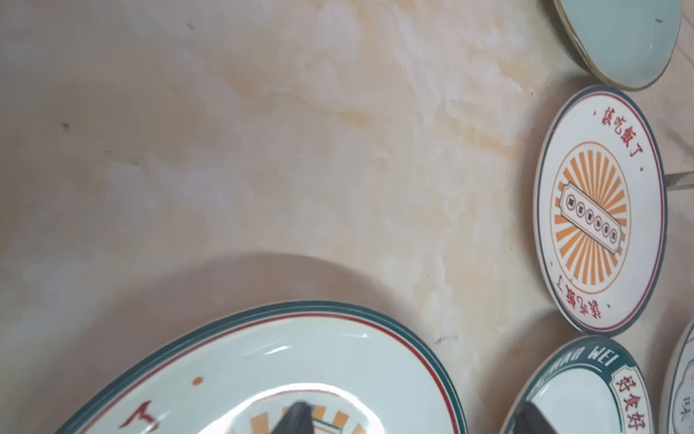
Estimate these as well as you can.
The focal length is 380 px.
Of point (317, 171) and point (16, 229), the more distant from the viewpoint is point (317, 171).
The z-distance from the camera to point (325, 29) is 194 millimeters.
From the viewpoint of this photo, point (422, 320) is 219 millimeters away.
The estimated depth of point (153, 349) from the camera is 167 millimeters.
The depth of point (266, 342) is 167 millimeters.
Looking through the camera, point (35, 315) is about 152 millimeters away.
